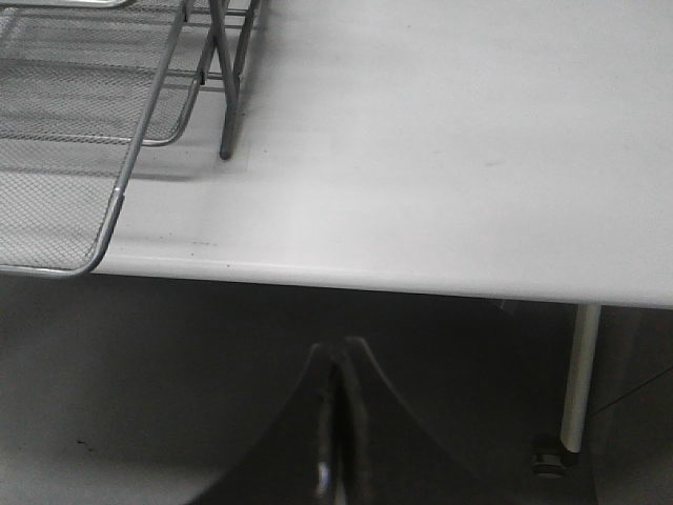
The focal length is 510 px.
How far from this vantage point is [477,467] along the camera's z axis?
0.93 m

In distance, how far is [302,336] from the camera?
3.374 feet

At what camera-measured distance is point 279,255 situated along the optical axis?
42.4cm

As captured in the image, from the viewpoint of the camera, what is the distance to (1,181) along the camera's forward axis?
1.546ft

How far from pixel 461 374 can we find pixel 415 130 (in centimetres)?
64.6

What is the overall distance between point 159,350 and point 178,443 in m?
0.18

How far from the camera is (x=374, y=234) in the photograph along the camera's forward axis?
433 mm

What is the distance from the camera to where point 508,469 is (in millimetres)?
932

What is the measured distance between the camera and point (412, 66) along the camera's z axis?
54.2 cm

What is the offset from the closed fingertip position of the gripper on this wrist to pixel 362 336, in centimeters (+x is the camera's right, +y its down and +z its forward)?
(4.4, 16.3, 94.4)

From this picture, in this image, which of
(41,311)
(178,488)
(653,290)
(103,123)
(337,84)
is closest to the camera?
(653,290)

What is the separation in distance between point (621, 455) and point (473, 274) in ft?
2.09

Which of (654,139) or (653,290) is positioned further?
(654,139)

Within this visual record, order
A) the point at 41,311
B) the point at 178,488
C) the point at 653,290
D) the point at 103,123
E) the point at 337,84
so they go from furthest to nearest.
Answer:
the point at 41,311, the point at 178,488, the point at 337,84, the point at 103,123, the point at 653,290

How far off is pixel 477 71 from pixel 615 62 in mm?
142

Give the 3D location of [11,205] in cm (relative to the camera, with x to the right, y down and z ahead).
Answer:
(-28.8, -3.1, 45.5)

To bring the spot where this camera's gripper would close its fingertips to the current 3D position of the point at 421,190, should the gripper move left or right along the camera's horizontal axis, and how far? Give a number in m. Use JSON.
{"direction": "right", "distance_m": 0.071}

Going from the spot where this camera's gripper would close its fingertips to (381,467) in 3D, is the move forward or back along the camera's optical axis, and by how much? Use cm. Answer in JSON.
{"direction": "back", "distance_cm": 5.0}

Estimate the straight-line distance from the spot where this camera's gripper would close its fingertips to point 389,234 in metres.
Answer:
0.32

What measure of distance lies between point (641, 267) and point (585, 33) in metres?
0.29

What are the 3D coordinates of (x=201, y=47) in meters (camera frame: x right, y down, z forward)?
(-0.123, -0.171, 0.458)

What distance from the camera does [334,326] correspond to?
100.9 cm

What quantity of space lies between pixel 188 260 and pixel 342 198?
140mm

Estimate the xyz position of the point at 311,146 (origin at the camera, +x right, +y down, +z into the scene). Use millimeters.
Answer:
(-27, -90, 486)

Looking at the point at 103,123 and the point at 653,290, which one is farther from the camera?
the point at 103,123

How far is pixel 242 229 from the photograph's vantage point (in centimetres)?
43.8
